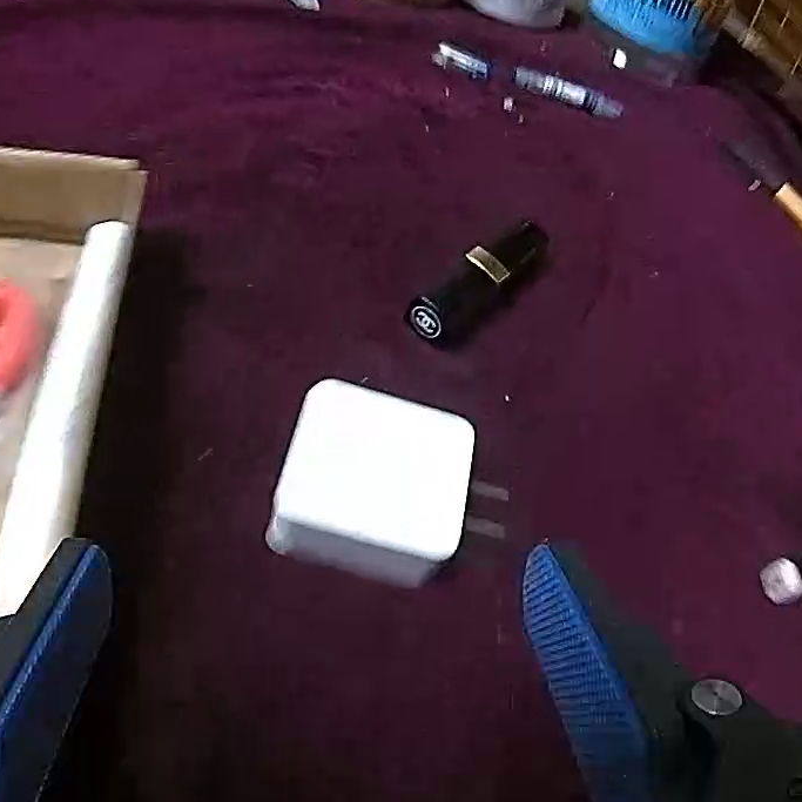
Can you estimate how wide the white charger block located at (375, 476) actually is in cm? No need to be exact. Use a full sentence.
=> The span of the white charger block located at (375, 476) from edge to edge is 5 cm.
